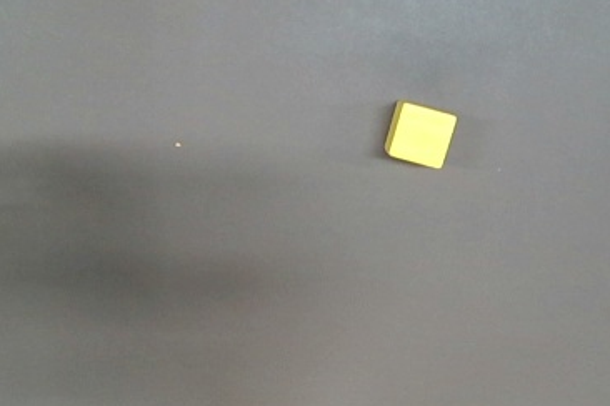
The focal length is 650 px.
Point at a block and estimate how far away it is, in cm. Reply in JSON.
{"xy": [420, 133], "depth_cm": 57.5}
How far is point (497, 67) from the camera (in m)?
0.607
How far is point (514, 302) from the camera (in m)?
0.661
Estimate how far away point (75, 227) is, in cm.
64.9
